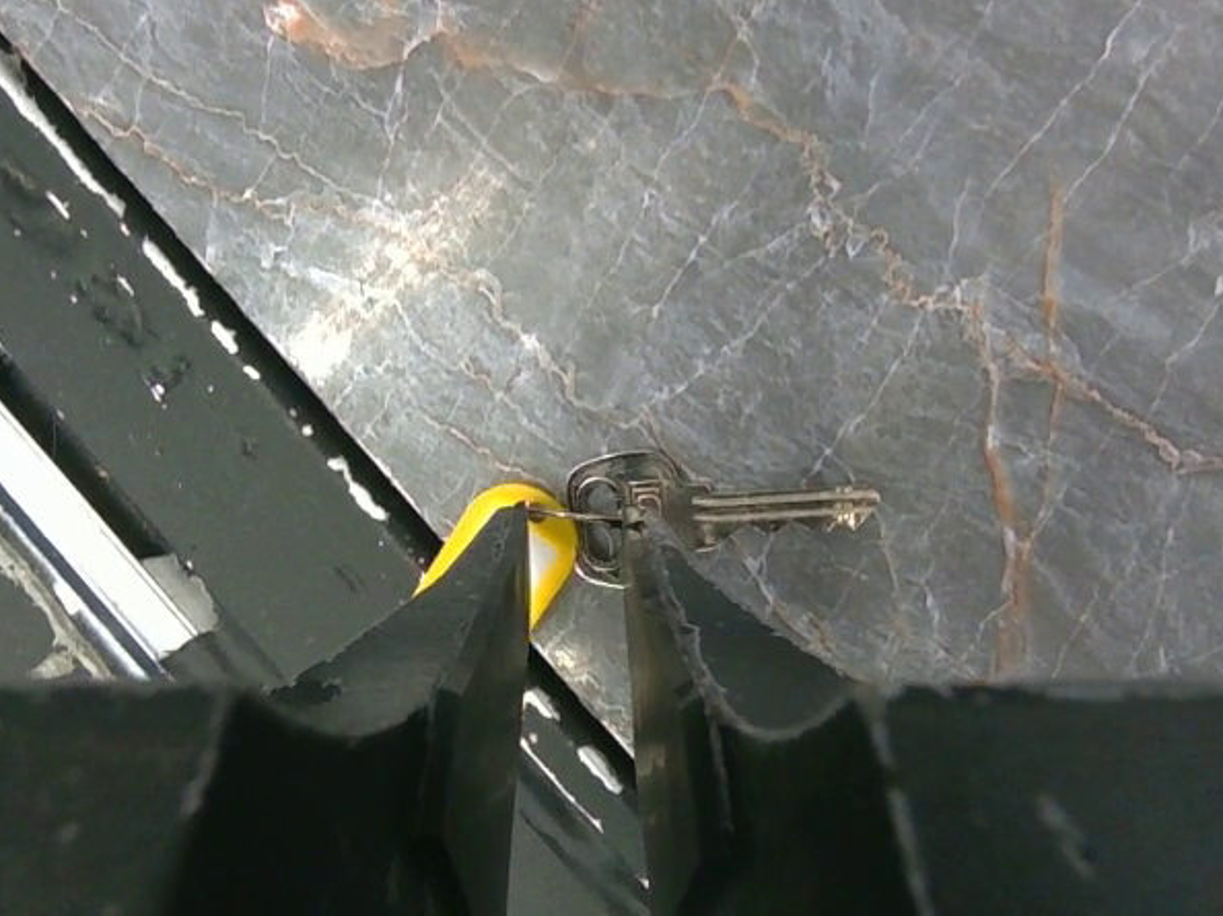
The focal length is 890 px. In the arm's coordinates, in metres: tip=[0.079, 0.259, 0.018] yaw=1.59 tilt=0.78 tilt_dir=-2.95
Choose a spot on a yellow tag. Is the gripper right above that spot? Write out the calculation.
Yellow tag: pixel (548, 530)
Spot straight below the gripper: (584, 512)
Gap right in the picture ≈ -0.006 m
Gap up in the picture ≈ -0.002 m
Picture right, in the arm's axes = (cos(yaw), sin(yaw)) = (cos(1.59), sin(1.59)) = (-0.019, 1.000)
Picture up, in the arm's axes = (-sin(yaw), cos(yaw)) = (-1.000, -0.019)
Move = gap right × picture right + gap up × picture up = -0.006 × (-0.019, 1.000) + (-0.002) × (-1.000, -0.019) = (0.002, -0.006) m
Goal = tip + move = (0.079, 0.259) + (0.002, -0.006) = (0.081, 0.253) m
Distance to move = √(0.002² + (-0.006)²) = 0.006 m
Lined up (within 0.02 m)? 0.006 < 0.02, so yes
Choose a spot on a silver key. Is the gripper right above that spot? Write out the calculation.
Silver key: pixel (629, 484)
Spot straight below the gripper: (584, 512)
Gap right in the picture ≈ 0.008 m
Gap up in the picture ≈ 0.006 m
Picture right, in the arm's axes = (cos(yaw), sin(yaw)) = (cos(1.59), sin(1.59)) = (-0.019, 1.000)
Picture up, in the arm's axes = (-sin(yaw), cos(yaw)) = (-1.000, -0.019)
Move = gap right × picture right + gap up × picture up = 0.008 × (-0.019, 1.000) + 0.006 × (-1.000, -0.019) = (-0.006, 0.008) m
Goal = tip + move = (0.079, 0.259) + (-0.006, 0.008) = (0.073, 0.267) m
Distance to move = √((-0.006)² + 0.008²) = 0.010 m
Lined up (within 0.02 m)? 0.010 < 0.02, so yes
